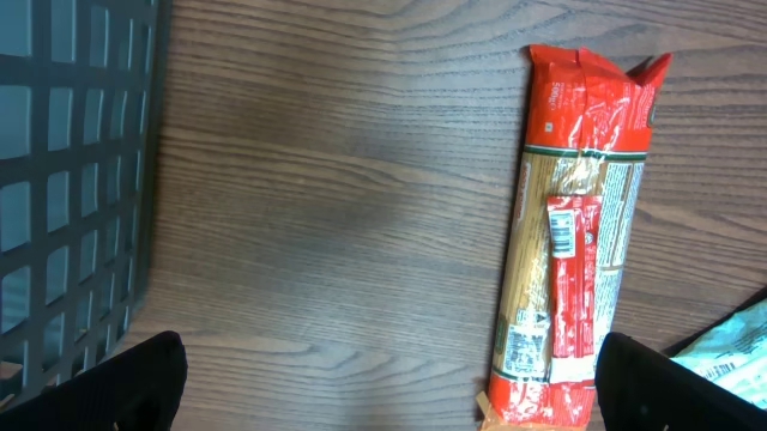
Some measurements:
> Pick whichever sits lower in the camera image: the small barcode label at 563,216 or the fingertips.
the fingertips
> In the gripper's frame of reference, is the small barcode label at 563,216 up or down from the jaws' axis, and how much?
down: 40 mm
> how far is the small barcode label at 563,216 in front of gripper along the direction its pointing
160 mm
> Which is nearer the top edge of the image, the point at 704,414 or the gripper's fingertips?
the gripper's fingertips
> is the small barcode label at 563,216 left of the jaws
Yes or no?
no
